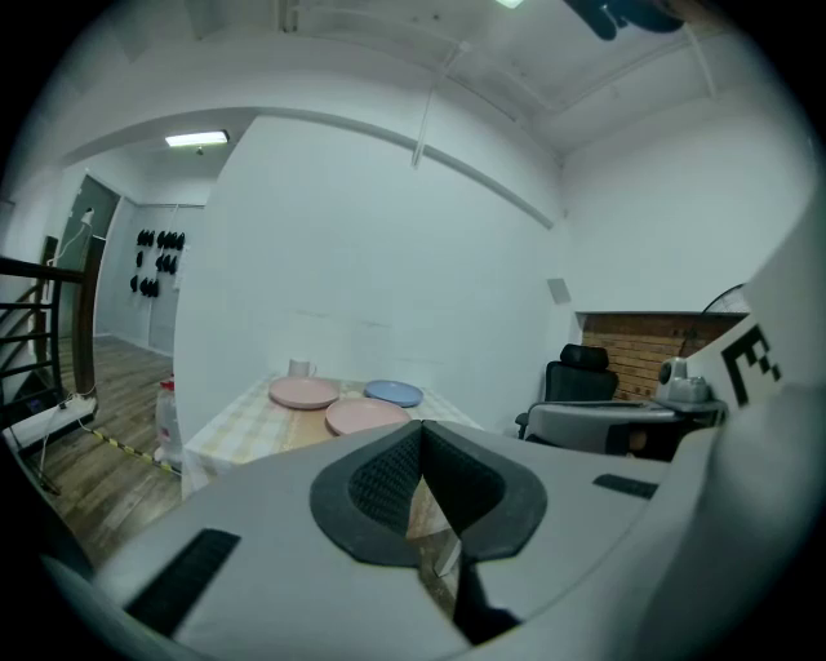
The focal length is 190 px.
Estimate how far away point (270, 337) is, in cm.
75.6
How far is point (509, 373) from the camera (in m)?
1.27
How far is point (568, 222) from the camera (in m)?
1.41
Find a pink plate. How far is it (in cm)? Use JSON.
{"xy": [349, 416], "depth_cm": 53.9}
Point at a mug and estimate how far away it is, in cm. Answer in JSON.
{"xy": [300, 368], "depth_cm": 70.8}
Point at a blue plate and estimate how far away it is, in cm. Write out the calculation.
Location: (400, 393)
Endpoints: (366, 383), (420, 400)
Apparent size = √((420 − 366)² + (400 − 383)²) = 57 px
Physical size ≈ 24.7 cm
Distance = focal length × physical size / apparent size = 190 × 24.7 / 57 = 82.3 cm
